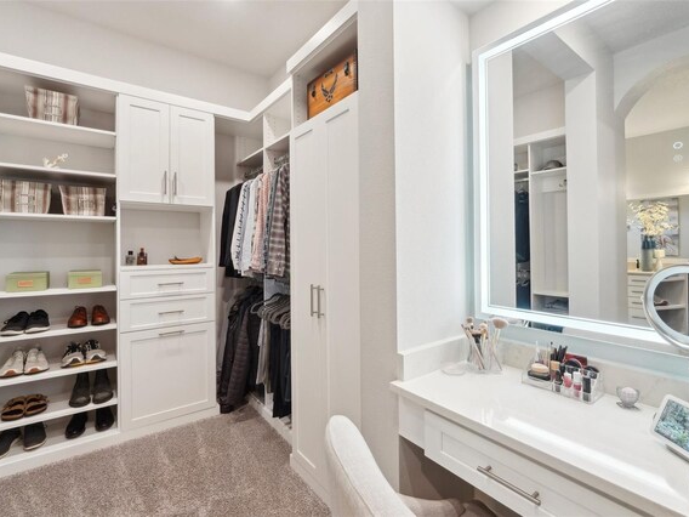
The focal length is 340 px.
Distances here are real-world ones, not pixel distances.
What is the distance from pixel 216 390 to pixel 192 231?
1.34 metres

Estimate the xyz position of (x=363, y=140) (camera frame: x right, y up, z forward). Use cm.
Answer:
(8, 49, 139)

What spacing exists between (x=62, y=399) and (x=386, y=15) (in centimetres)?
296

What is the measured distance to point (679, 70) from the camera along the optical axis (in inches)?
40.4

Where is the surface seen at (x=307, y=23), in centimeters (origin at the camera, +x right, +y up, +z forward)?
(-27, 174, 248)

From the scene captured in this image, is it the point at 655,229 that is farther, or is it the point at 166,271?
the point at 166,271

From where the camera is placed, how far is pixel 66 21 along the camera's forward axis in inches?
92.2

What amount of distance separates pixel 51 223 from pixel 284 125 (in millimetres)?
1766

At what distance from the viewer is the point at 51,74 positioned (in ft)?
6.53

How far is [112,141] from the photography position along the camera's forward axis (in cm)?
236

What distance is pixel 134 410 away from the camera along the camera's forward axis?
2.28 m

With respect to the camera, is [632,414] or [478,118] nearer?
[632,414]

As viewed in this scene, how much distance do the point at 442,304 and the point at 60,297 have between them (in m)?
2.61

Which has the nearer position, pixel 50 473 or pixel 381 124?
pixel 381 124

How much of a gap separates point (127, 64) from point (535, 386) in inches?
131

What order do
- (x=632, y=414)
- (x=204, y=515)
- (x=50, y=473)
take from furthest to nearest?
(x=50, y=473)
(x=204, y=515)
(x=632, y=414)

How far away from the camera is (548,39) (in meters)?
1.30

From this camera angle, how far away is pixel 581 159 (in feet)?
4.04

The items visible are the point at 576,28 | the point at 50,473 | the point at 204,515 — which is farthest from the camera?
the point at 50,473

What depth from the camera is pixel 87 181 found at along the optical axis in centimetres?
240

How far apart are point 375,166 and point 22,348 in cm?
260

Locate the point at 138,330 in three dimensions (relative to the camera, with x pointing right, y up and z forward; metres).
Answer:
(-1.41, -0.49, 2.30)

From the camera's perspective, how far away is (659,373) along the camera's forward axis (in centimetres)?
105
